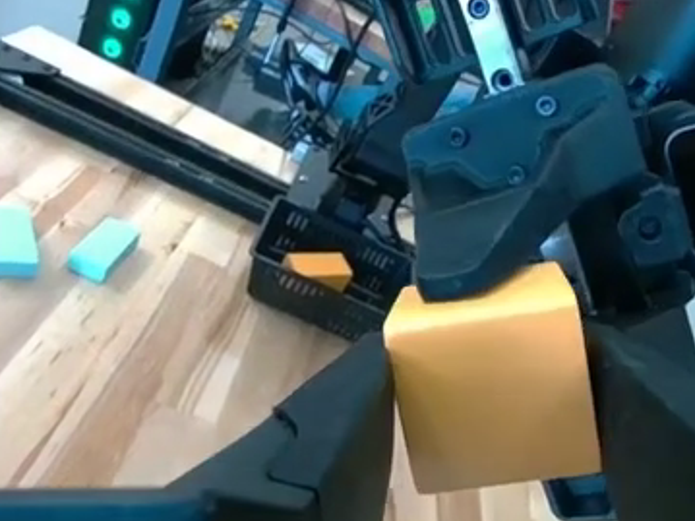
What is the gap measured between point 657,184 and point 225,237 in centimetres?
51.9

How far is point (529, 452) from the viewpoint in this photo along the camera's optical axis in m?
0.096

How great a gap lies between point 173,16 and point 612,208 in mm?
2036

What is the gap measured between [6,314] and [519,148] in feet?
1.385

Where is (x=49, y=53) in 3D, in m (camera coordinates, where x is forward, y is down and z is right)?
(0.770, -0.239, -0.339)

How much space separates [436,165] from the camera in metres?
0.168

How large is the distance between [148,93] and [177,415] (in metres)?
0.475

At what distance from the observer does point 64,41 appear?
2.664 feet

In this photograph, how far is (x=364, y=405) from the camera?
8.2cm

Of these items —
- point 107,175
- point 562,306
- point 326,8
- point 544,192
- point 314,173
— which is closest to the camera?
point 562,306

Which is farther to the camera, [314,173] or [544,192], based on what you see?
[314,173]

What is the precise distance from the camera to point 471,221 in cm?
12.7

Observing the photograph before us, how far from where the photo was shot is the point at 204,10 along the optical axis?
259.4cm

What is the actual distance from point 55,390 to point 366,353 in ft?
1.310

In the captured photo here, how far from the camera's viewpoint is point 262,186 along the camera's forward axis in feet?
2.362

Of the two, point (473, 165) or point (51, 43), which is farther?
point (51, 43)

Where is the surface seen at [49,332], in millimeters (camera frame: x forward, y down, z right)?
(473, 50, -206)

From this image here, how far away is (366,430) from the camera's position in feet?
0.275

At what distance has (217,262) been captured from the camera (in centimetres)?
61.2

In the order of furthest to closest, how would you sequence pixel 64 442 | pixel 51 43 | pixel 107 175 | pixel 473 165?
pixel 51 43 → pixel 107 175 → pixel 64 442 → pixel 473 165

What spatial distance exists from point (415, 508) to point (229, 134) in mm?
522

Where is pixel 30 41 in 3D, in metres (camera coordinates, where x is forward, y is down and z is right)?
(0.771, -0.252, -0.360)

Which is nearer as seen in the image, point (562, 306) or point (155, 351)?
point (562, 306)
